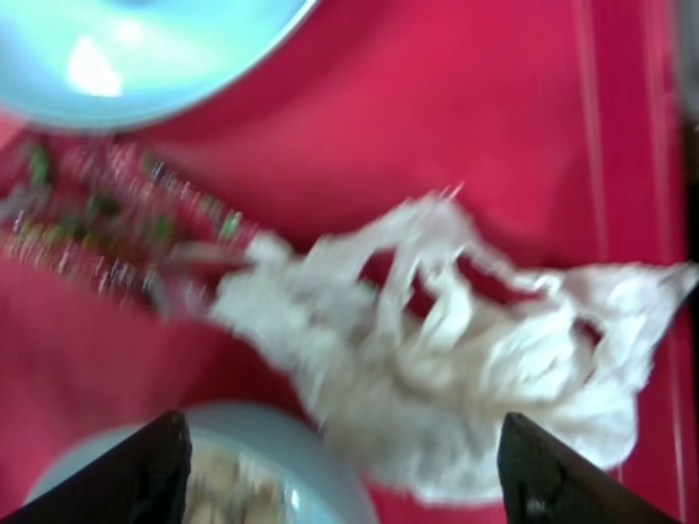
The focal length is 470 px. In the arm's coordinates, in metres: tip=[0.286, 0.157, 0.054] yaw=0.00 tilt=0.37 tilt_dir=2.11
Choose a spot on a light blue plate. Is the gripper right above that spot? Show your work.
Light blue plate: at (249, 428)
Where the gripper would land: (369, 371)
Error right in the image ≈ -0.043 m
Error up in the image ≈ -0.029 m
Image right, in the arm's axes = (cos(yaw), sin(yaw)) = (cos(0.00), sin(0.00)) = (1.000, 0.000)
Image up, in the arm's axes = (-sin(yaw), cos(yaw)) = (0.000, 1.000)
Move = error right × image right + error up × image up = -0.043 × (1.000, 0.000) + (-0.029) × (0.000, 1.000) = (-0.043, -0.029) m
Target = tip + move = (0.286, 0.157) + (-0.043, -0.029) = (0.243, 0.128) m
Distance to move = √((-0.043)² + (-0.029)²) = 0.052 m
Lined up (within 0.02 m)? 0.052 ≥ 0.02, so no
